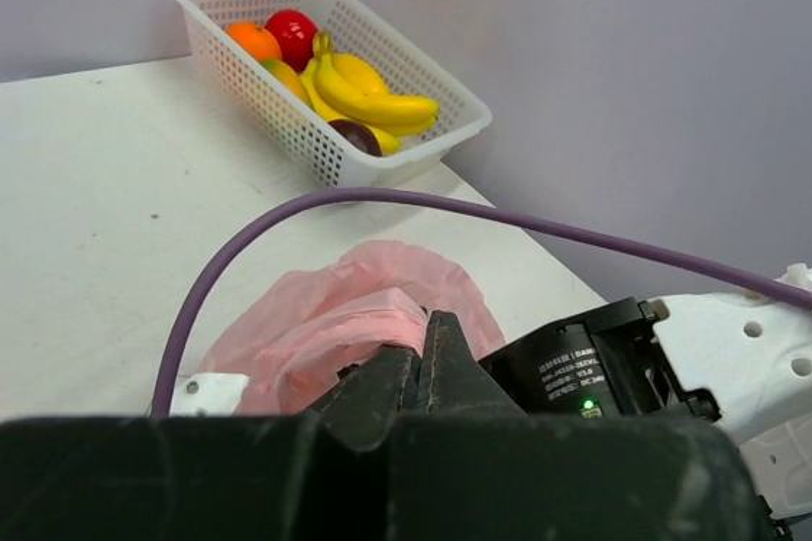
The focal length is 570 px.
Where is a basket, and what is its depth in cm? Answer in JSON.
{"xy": [217, 2], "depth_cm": 68.4}
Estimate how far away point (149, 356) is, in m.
0.449
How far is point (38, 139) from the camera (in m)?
0.539
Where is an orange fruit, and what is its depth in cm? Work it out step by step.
Position in the image: (249, 35)
Opposite edges: (236, 23), (276, 58)
Size in pixels = sqrt((276 - 236)**2 + (58 - 23)**2) = 53 px
Real size ~ 6.1 cm
Depth = focal length * real size / size in pixels = 570 * 6.1 / 53 = 65.6 cm
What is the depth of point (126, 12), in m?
0.626
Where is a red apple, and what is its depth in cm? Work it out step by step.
Position in the image: (291, 28)
Opposite edges: (270, 19), (311, 52)
Size in pixels = sqrt((311 - 270)**2 + (52 - 19)**2) = 53 px
Real size ~ 6.4 cm
Depth = focal length * real size / size in pixels = 570 * 6.4 / 53 = 68.8 cm
